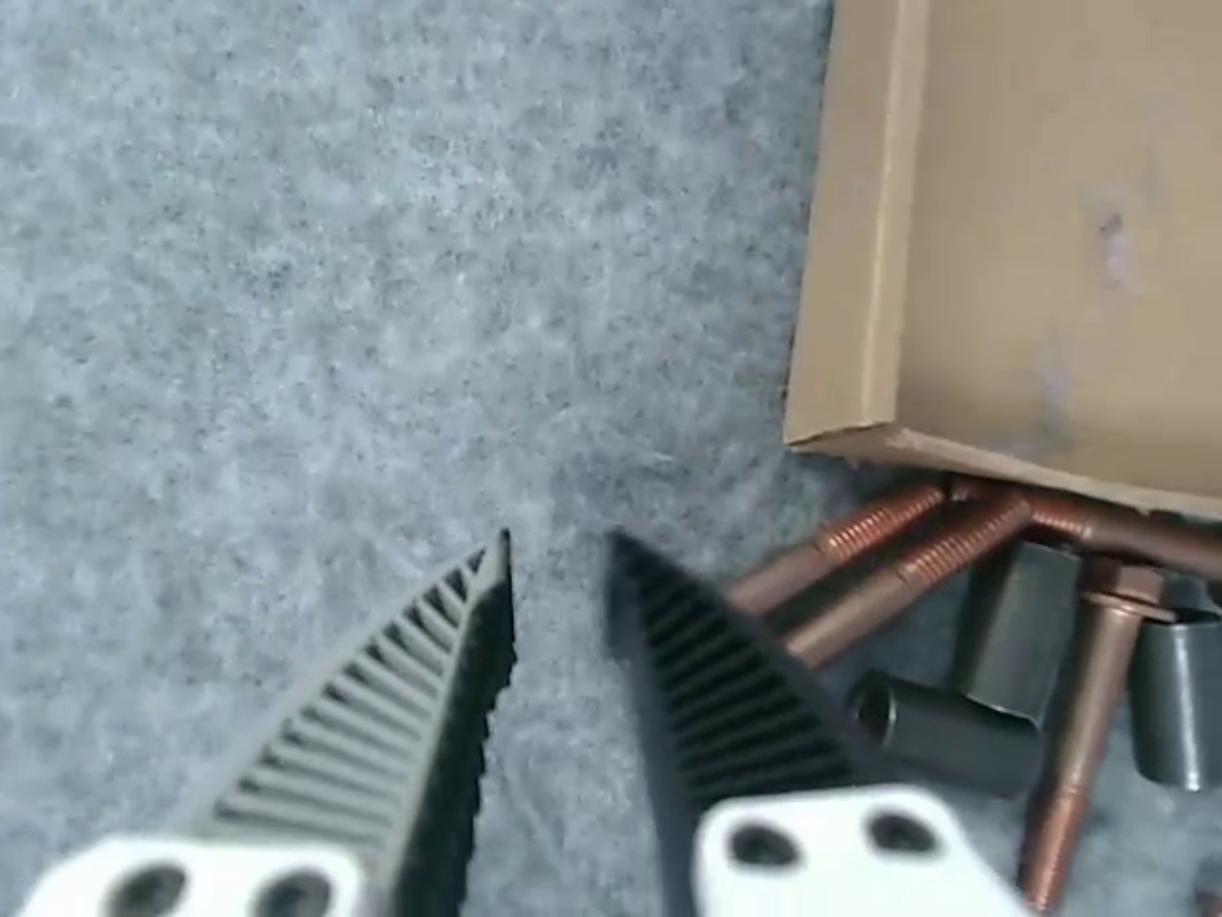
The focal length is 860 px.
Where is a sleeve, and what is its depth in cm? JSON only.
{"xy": [1180, 696], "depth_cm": 14.7}
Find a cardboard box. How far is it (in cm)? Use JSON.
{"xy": [1014, 228], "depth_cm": 17.1}
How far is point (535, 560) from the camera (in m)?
0.164
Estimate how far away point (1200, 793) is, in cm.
16.9
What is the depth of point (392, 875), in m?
0.073
